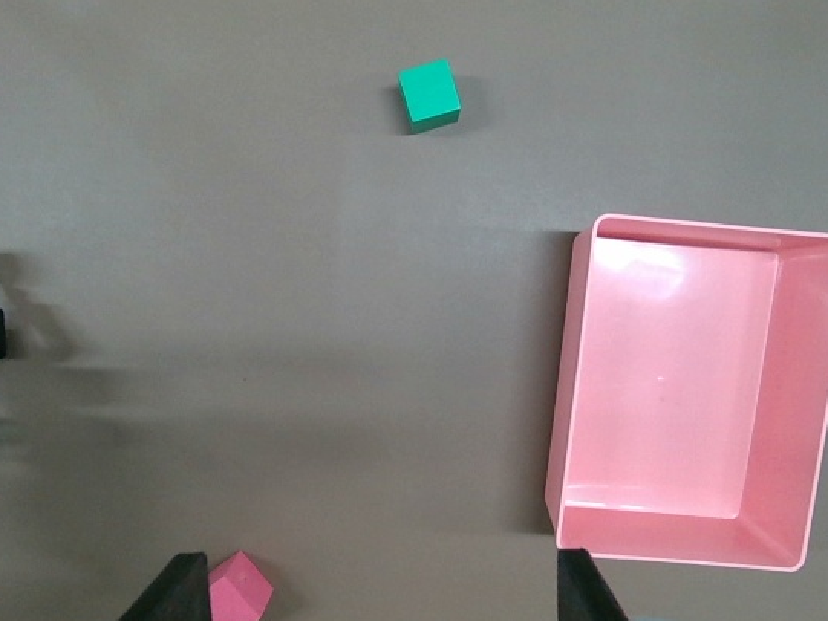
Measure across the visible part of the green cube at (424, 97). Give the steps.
True size ~ 4.9 cm
Opposite edges: (405, 103), (455, 88)
Apparent size = sqrt((455 - 405)**2 + (103 - 88)**2) = 52 px
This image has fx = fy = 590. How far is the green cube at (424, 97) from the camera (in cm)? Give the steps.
Depth = focal length * true size / apparent size = 590 * 4.9 / 52 = 55.6 cm
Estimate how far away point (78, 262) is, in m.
0.626
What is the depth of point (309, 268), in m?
0.627
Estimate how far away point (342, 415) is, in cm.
64.7
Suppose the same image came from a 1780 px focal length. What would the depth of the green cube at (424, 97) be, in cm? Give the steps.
Depth = focal length * true size / apparent size = 1780 * 4.9 / 52 = 167.7 cm
